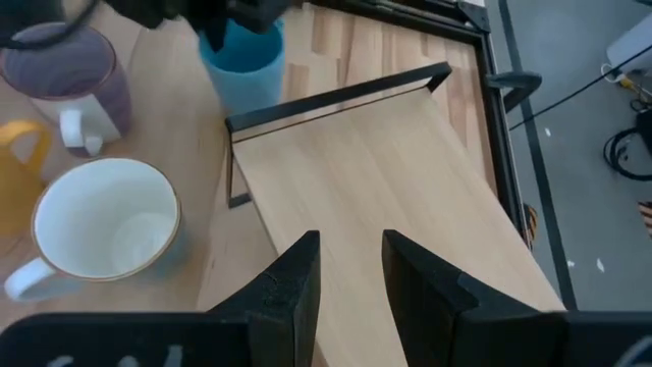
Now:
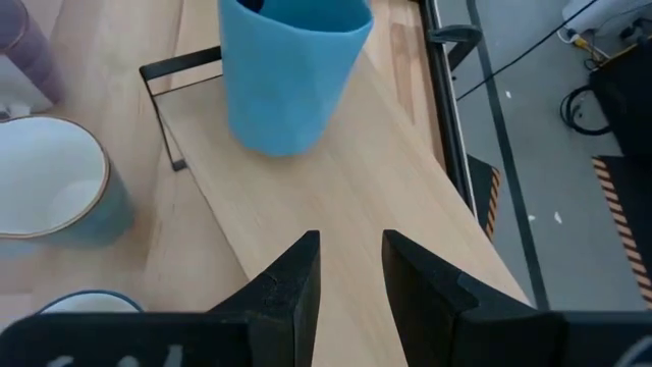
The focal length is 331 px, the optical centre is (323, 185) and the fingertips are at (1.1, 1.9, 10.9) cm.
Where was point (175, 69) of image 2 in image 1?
[259, 122]
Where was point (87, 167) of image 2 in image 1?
[155, 204]
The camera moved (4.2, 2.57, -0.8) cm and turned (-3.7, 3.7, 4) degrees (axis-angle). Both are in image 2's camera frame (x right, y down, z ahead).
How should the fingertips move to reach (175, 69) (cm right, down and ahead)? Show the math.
Match in image 1: (259, 122)
Lens distortion: small
Without the rotation = (259, 122) rotated by (3.7, -3.7, -4) degrees = (230, 104)
Shift in x = 230 - 175 = 55 px
Pixels from centre = 230 - 323 = -93 px
Depth = (focal length × move right - pixels from centre × move ahead) / shift = (331 × 4.2 - (-93) × (-0.8)) / 55 = (1390.2 - 74.4) / 55 = 1315.8 / 55 = 23.9 cm
Right of the camera = (x - centre x) × depth / focal length = (175 - 323) × 23.9 / 331 = -10.7 cm
Down from the camera = (y - centre y) × depth / focal length = (69 - 185) × 23.9 / 331 = -8.4 cm
From the fingertips = (right, down, depth) - fingertips = (-10.7, -8.4, 23.9) - (1.1, 1.9, 10.9) = (-11.8, -10.3, 13.0) cm
Between the fingers? no
